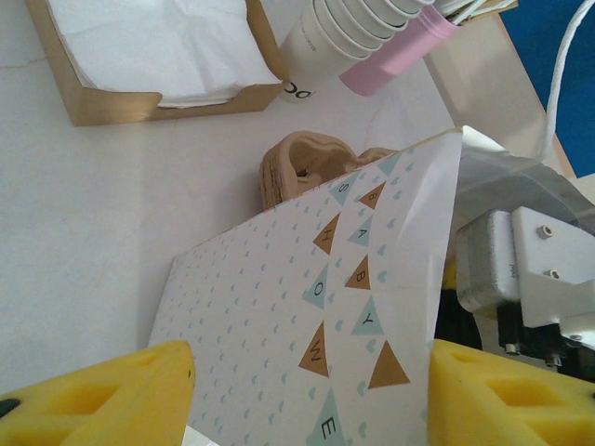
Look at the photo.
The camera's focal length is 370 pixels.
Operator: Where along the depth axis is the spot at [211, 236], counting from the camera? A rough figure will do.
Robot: 347mm
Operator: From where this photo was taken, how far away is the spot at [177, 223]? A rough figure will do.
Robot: 331mm
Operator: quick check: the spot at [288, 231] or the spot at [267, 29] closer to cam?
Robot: the spot at [288, 231]
